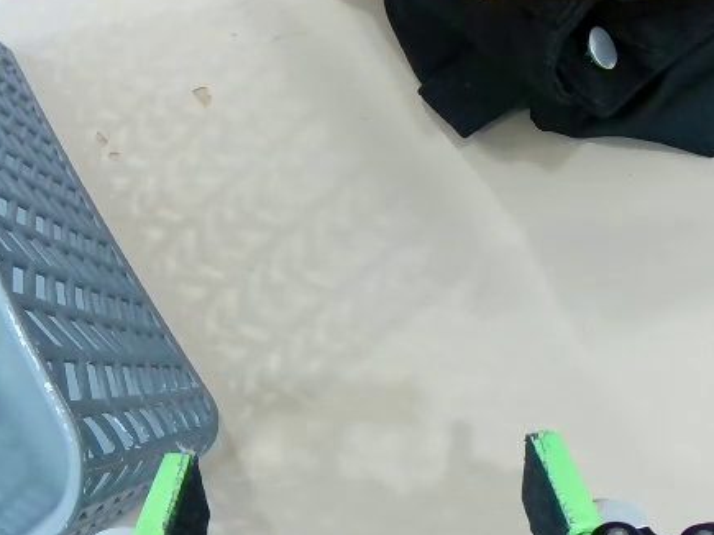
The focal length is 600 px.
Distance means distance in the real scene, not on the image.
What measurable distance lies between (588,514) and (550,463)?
19 mm

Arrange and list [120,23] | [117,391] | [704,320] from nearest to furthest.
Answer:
[117,391], [704,320], [120,23]

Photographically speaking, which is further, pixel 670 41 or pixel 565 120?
pixel 565 120

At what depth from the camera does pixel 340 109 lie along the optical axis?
0.270m

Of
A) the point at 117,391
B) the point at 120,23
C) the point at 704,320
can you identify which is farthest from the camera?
the point at 120,23

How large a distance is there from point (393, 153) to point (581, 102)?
0.093 m

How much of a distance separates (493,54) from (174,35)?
0.177 meters

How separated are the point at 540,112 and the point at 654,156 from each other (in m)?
0.060

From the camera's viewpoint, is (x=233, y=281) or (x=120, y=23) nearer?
(x=233, y=281)

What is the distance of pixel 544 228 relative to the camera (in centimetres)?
24.9

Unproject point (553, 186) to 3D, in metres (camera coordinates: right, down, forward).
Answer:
(0.087, -0.036, 0.251)

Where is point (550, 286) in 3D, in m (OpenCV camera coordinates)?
(0.083, 0.008, 0.245)

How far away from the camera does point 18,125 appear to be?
0.799 feet

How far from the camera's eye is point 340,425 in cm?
24.8

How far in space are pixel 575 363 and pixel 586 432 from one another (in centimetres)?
3.0

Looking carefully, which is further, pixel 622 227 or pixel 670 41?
pixel 622 227

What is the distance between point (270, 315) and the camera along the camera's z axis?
259mm

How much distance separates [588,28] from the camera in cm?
18.9

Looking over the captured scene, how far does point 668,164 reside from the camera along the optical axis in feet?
0.805

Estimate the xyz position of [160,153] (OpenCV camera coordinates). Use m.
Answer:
(-0.097, -0.056, 0.279)

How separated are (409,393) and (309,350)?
0.154 feet

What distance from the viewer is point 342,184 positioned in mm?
264

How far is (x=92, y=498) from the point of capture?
0.462 ft
